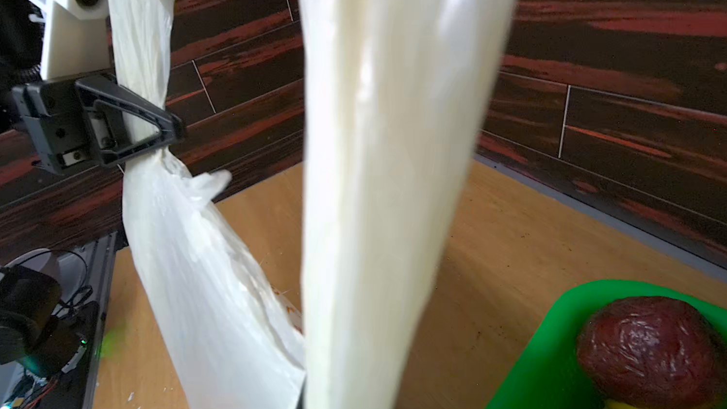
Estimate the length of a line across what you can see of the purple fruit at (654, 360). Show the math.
Real size ≈ 7.6 cm
Opposite edges: (627, 403), (690, 305)
Apparent size = √((690 − 627)² + (403 − 305)²) = 117 px
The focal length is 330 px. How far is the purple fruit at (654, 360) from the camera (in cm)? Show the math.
Depth = focal length × real size ÷ apparent size = 330 × 7.6 ÷ 117 = 21.4 cm
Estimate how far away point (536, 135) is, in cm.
51.6
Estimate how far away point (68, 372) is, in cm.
46.4
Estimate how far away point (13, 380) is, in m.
0.487
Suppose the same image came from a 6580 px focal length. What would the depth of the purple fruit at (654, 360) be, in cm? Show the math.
Depth = focal length × real size ÷ apparent size = 6580 × 7.6 ÷ 117 = 427.4 cm
